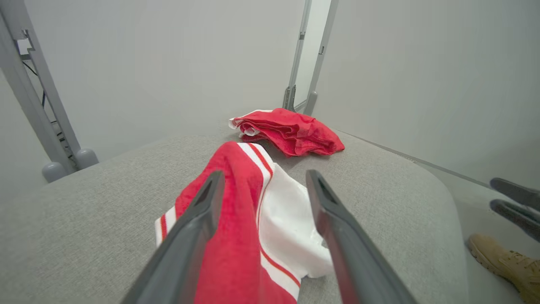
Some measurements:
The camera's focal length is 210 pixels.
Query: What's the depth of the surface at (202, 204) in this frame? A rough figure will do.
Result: Approx. 8 centimeters
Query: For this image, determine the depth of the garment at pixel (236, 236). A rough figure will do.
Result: Approx. 12 centimeters
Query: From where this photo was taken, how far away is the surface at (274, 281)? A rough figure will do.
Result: Approx. 17 centimeters
